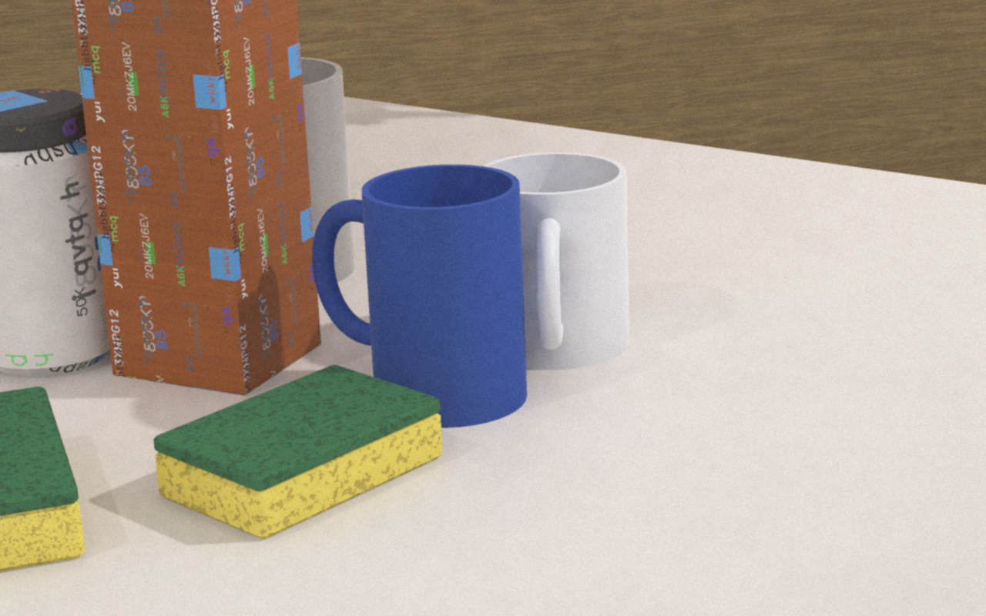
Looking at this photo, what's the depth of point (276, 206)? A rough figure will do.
roughly 91 cm
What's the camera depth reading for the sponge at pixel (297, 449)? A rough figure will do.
roughly 78 cm
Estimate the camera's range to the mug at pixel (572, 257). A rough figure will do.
roughly 90 cm
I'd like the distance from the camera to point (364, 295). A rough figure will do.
roughly 103 cm
